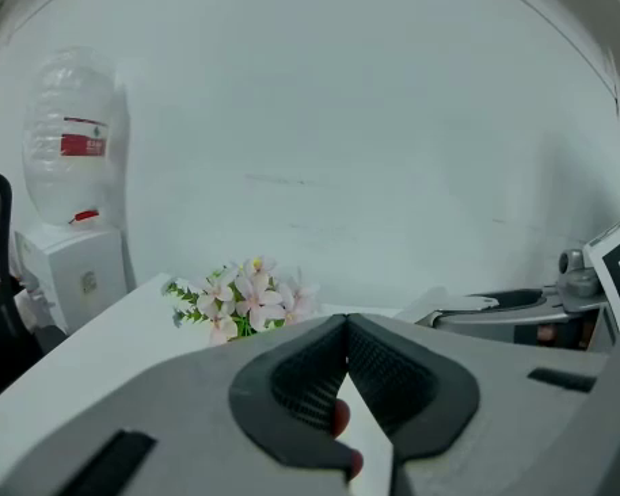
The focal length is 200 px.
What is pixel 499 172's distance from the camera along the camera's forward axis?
457 mm

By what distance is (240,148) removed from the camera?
493 millimetres

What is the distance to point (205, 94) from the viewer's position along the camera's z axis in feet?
1.477

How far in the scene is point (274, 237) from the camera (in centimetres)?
56.1

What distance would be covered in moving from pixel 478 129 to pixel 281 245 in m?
0.686

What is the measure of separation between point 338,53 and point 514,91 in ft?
2.046

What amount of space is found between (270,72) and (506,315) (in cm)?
65.1

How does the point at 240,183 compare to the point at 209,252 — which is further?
the point at 209,252

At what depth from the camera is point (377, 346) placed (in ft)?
0.256

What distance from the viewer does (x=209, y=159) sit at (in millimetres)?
505

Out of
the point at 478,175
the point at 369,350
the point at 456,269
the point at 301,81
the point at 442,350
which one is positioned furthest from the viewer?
the point at 456,269

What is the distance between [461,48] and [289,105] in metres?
0.580

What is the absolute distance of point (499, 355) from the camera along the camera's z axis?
0.165 feet

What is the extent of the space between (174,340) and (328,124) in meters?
0.587

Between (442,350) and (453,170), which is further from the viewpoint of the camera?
(453,170)

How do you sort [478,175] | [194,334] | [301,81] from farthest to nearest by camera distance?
[478,175] → [301,81] → [194,334]

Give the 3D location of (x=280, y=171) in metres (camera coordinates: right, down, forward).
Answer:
(-0.081, -0.195, 0.506)

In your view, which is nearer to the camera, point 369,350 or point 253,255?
point 369,350

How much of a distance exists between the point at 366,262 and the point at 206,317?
420 mm

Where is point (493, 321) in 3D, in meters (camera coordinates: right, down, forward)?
(0.117, 0.054, 0.102)

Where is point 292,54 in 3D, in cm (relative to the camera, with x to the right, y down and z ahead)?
(-6.7, -50.6, 40.6)

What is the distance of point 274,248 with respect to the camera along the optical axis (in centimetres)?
57.0

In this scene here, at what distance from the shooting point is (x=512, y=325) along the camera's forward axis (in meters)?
0.091
